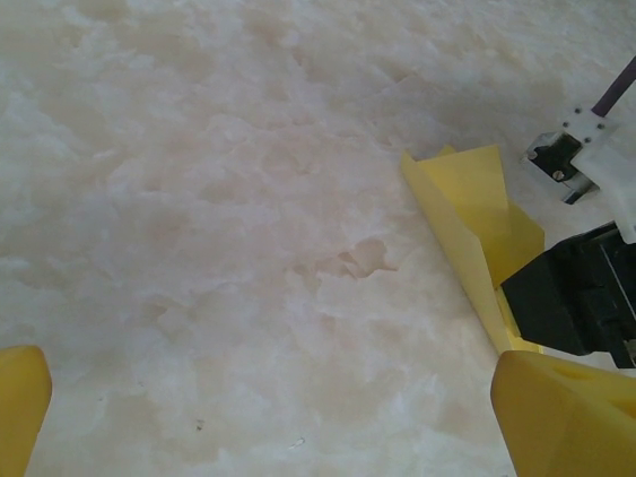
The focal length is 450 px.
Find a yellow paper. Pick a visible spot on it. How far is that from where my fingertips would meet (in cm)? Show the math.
Where the fingertips would meet: at (270, 371), depth: about 9.4 cm
Yellow paper: at (451, 183), depth: about 33.8 cm
Ahead = object depth - fingertip depth = 33.8 - 9.4 = 24.4 cm
Right of the fingertips: about 14.0 cm
Down from the fingertips: about -5.4 cm
Total distance = sqrt(ahead^2 + right^2 + down^2) = sqrt(24.4^2 + 14.0^2 + (-5.4)^2) = 28.6 cm
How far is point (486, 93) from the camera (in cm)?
44.1
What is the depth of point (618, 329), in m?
0.224
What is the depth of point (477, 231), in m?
0.332
